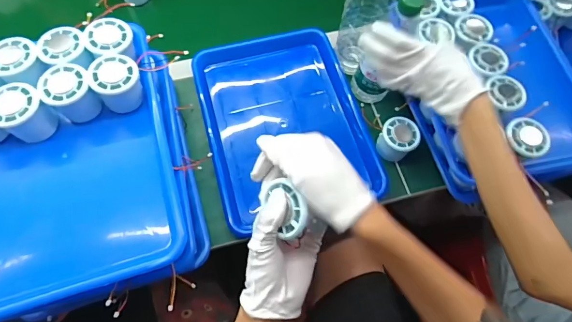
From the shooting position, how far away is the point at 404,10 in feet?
1.49

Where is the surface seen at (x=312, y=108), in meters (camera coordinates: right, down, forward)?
(0.045, -0.092, 0.640)

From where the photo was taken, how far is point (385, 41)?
1.458 ft

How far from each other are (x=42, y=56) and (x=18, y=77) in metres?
0.04

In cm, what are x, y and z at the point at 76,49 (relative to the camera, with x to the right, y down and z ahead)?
(-26.4, -14.0, 45.8)

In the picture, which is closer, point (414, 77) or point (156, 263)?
point (156, 263)

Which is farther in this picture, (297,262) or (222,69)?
(222,69)

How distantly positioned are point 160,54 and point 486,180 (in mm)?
471

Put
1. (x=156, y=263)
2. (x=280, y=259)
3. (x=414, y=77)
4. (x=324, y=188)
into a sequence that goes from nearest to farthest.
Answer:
(x=324, y=188), (x=280, y=259), (x=156, y=263), (x=414, y=77)

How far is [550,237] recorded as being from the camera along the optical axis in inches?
15.64

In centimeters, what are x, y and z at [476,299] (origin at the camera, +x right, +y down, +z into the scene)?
(16.9, 12.2, 34.2)

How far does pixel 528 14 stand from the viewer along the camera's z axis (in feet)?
2.05

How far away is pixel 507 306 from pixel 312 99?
562mm

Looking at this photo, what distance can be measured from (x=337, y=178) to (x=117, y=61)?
1.038 feet

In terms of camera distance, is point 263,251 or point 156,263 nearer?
point 263,251

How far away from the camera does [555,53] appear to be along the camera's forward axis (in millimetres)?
591

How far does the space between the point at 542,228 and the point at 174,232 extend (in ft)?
1.30

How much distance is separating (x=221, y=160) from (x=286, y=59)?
9.18 inches

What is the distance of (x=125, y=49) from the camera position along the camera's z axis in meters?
0.46

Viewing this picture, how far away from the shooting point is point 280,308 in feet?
1.20

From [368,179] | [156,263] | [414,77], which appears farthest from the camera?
[368,179]

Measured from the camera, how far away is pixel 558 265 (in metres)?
0.40

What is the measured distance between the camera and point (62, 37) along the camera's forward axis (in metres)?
0.46
